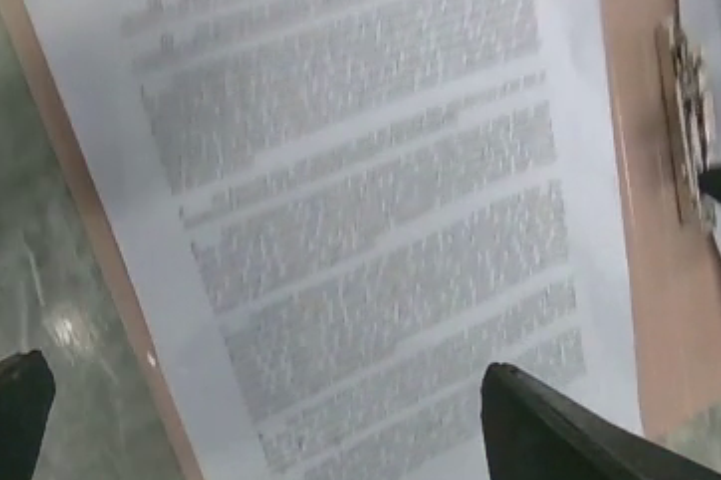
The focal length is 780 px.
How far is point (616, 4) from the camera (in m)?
0.332
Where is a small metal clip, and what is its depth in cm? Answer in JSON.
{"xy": [690, 112], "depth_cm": 35.7}
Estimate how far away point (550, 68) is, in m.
0.326
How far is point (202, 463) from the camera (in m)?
0.302
